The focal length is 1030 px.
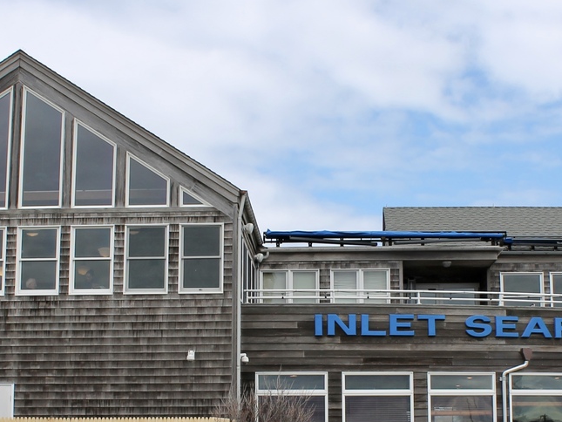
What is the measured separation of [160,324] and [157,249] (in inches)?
65.9

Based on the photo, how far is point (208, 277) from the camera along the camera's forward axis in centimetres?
2259

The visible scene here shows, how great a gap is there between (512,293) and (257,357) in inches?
290

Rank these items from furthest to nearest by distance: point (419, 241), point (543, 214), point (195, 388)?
point (543, 214)
point (419, 241)
point (195, 388)

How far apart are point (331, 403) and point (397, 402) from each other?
4.95 ft

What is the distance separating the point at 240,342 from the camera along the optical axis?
2259cm

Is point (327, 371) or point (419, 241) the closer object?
point (327, 371)

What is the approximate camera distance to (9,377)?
22.5 m

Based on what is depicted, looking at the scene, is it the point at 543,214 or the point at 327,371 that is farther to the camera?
the point at 543,214

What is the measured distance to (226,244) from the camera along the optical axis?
22.7m

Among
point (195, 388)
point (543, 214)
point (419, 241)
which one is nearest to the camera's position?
point (195, 388)

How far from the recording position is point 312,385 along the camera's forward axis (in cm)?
2303

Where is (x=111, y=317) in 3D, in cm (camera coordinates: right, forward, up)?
(-369, 2255, -233)

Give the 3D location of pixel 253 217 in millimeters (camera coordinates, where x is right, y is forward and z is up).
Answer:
(-659, 24792, -169)

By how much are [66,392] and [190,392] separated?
2.71 metres

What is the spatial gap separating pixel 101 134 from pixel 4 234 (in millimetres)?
3098

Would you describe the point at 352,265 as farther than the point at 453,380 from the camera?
Yes

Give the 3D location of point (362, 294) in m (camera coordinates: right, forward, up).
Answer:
(2.00, 25.12, -2.04)

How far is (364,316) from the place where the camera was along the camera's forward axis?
23261 millimetres

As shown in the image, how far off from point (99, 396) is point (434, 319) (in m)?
7.65

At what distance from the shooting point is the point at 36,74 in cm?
2390

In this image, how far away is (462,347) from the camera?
23.3m

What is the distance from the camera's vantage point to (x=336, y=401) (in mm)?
22944
